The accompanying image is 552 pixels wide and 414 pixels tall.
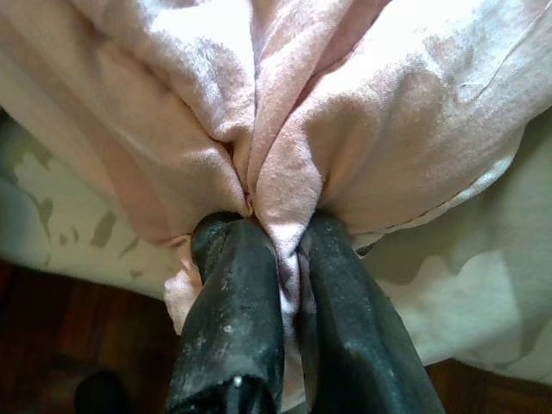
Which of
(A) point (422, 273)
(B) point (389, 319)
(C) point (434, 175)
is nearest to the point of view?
(B) point (389, 319)

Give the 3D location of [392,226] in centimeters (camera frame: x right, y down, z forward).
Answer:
(3.4, 0.6, 10.3)

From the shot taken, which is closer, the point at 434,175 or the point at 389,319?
the point at 389,319

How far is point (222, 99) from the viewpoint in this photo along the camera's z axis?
0.075m

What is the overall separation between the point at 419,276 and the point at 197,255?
0.096 meters

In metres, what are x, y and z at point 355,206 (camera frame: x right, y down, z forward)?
(0.021, 0.000, 0.091)

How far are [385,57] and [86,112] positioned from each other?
2.79 inches

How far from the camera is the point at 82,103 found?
82 millimetres

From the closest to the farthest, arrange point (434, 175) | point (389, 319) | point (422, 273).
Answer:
point (389, 319)
point (434, 175)
point (422, 273)

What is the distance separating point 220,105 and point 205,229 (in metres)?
0.033

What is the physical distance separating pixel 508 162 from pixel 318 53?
60mm

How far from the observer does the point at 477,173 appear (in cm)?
9.0

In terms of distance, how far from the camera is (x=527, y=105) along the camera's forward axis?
0.080 meters

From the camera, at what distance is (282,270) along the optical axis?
7.9cm

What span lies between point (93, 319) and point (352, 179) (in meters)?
0.616

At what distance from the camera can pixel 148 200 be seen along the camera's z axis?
98mm

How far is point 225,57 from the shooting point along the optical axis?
0.233 ft

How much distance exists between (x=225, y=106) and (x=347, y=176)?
0.033 metres

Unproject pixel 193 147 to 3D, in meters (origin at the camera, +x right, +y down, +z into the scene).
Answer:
(-0.019, -0.014, 0.079)

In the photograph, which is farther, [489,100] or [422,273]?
[422,273]

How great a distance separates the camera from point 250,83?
74mm

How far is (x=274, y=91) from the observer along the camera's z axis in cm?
7.3

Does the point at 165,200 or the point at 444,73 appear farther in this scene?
the point at 165,200
